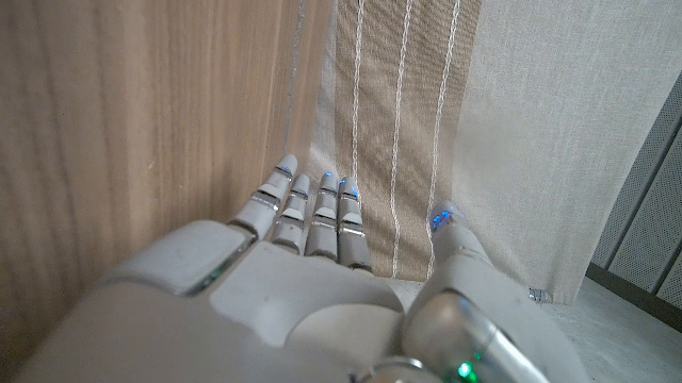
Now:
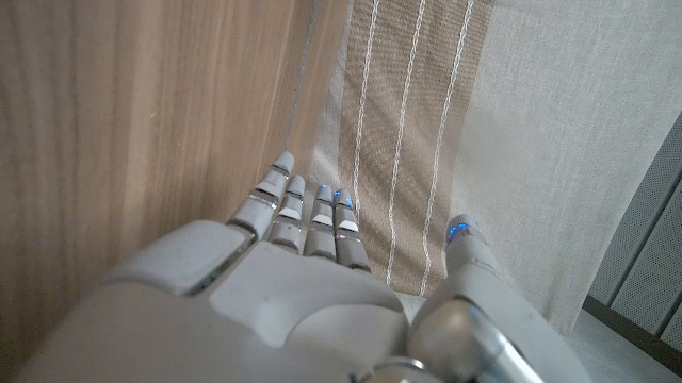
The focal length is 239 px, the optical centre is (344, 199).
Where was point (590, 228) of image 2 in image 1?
[591, 200]
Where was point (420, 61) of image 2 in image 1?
[413, 45]
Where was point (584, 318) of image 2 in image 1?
[585, 283]
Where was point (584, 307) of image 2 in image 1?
[586, 275]
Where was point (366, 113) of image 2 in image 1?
[360, 104]
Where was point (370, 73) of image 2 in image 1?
[361, 63]
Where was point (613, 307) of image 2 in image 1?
[610, 270]
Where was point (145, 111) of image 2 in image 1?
[142, 160]
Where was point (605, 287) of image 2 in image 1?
[604, 252]
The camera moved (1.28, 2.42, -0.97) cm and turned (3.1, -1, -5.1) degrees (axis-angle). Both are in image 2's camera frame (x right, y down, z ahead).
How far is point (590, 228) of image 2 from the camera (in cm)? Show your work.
Match in image 1: (591, 200)
Lens distortion: small
Without the rotation = (591, 200) rotated by (-3.1, 1, 5.1) degrees = (599, 236)
Shift in x = 599 - 590 = 9 px, too small to triangulate
Depth ≈ 63.9 cm
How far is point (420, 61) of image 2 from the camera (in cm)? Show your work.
Match in image 1: (413, 45)
Lens distortion: small, but non-square pixels can throw off triangulation
Depth ≈ 57.9 cm
